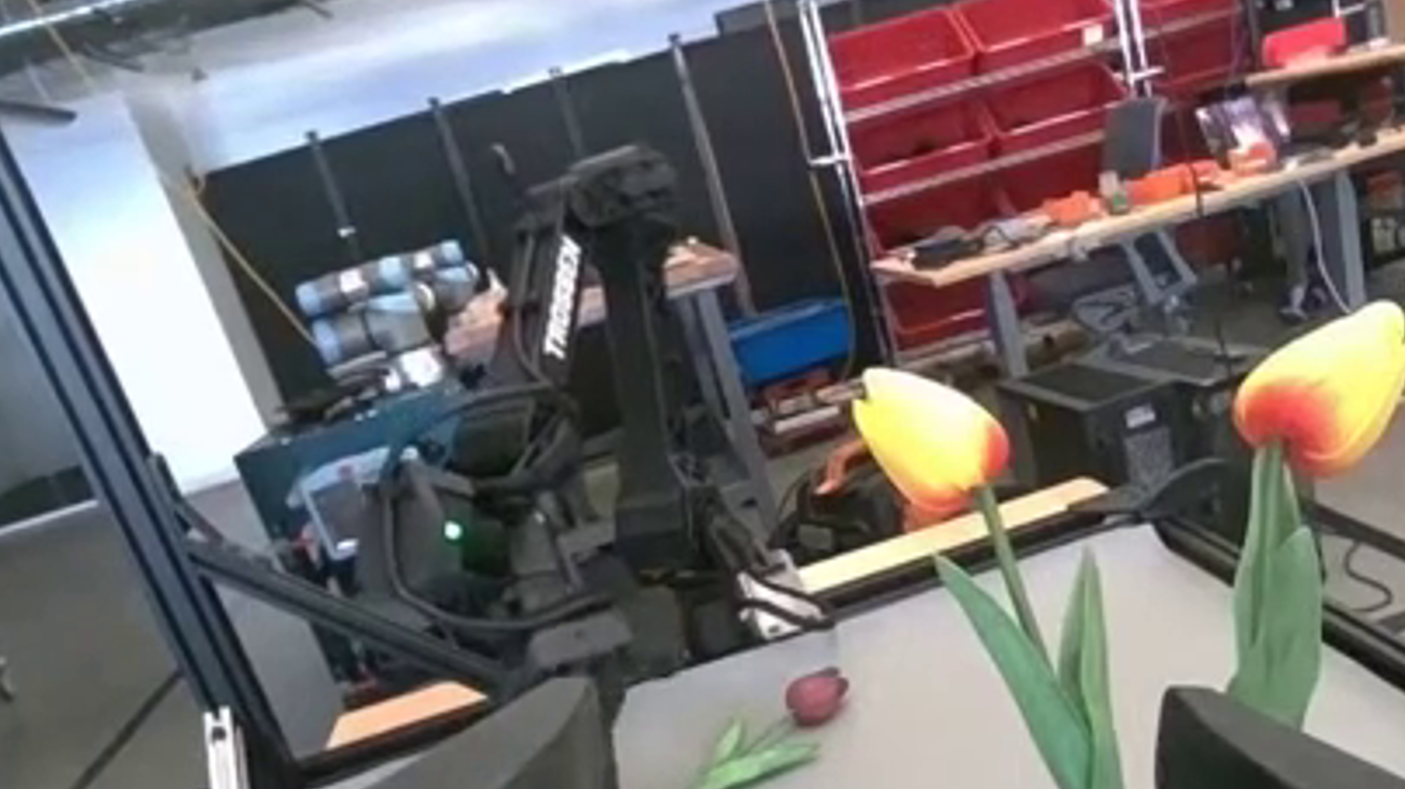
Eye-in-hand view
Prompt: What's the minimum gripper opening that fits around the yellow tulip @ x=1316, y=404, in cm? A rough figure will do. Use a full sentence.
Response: The yellow tulip @ x=1316, y=404 measures 3 cm across.

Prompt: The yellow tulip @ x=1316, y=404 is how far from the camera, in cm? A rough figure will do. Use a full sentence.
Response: The z-distance from the camera to the yellow tulip @ x=1316, y=404 is 26 cm.

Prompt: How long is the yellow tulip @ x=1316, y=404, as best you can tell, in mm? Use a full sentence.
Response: Measured along its longest side, the yellow tulip @ x=1316, y=404 is about 41 mm.

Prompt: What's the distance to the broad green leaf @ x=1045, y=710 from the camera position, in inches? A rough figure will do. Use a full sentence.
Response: The broad green leaf @ x=1045, y=710 lies at roughly 12 in from the camera.

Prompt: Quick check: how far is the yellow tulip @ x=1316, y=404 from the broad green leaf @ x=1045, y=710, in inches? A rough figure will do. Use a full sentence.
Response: The distance separating the yellow tulip @ x=1316, y=404 and the broad green leaf @ x=1045, y=710 is roughly 4 in.

